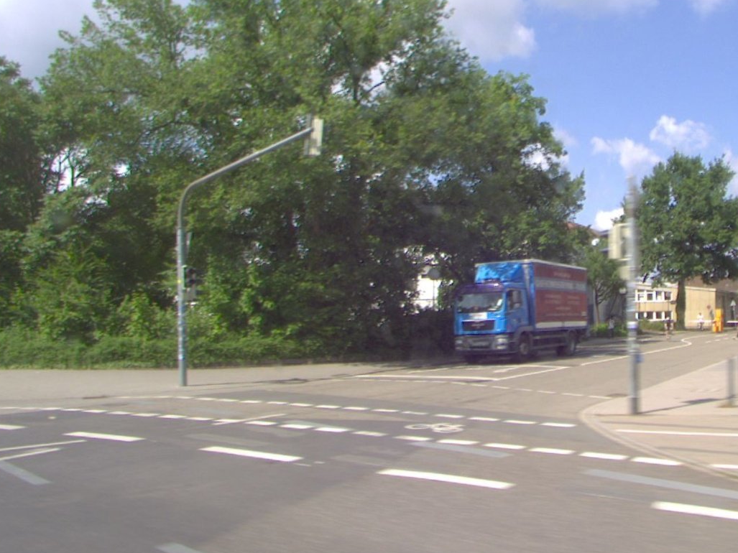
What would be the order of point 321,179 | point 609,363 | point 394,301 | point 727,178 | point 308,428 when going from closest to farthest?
point 308,428 → point 609,363 → point 321,179 → point 394,301 → point 727,178

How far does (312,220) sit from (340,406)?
16.3 meters

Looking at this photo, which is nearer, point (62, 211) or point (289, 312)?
point (289, 312)

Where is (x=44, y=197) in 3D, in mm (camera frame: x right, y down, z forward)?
(-12107, -2841, 29823)

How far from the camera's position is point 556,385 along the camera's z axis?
56.6ft

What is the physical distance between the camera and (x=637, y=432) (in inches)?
376

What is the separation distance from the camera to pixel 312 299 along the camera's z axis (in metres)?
28.7

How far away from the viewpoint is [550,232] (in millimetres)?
38266

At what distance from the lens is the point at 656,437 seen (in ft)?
29.9

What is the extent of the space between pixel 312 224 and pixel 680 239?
1921 inches

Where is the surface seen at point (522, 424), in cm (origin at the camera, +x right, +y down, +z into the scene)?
(236, 220, 1057)

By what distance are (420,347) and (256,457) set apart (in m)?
22.6

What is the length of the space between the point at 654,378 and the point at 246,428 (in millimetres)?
12668

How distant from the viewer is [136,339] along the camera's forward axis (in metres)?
25.7

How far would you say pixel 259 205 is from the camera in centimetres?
2933

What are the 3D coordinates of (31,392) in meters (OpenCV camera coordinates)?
(-8.00, 2.75, 18.63)

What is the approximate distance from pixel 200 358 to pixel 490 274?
1080cm

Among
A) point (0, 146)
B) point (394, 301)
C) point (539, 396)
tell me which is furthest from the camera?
point (0, 146)

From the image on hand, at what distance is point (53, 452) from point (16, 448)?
0.70m

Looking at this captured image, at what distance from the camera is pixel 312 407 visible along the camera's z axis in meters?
13.3

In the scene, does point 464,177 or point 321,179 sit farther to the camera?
point 464,177

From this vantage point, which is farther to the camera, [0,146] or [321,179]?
[0,146]

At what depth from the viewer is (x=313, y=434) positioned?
10.0 metres
